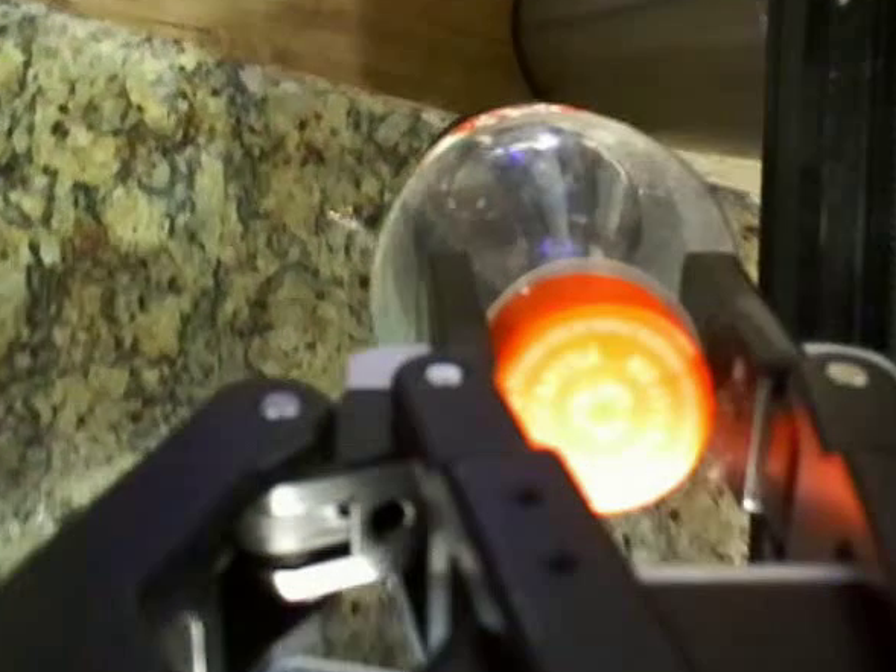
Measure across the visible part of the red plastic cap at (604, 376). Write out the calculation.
True size ≈ 3.4 cm
Opposite edges: (542, 275), (674, 492)
Size in pixels = √((674 − 542)² + (492 − 275)²) = 254 px
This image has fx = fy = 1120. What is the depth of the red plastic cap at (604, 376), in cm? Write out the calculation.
Depth = focal length × true size ÷ size in pixels = 1120 × 3.4 ÷ 254 = 15.0 cm
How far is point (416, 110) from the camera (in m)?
0.447
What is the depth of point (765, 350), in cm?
13.9
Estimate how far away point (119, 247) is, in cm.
43.1
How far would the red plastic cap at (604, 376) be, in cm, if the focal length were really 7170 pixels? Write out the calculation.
Depth = focal length × true size ÷ size in pixels = 7170 × 3.4 ÷ 254 = 96.0 cm
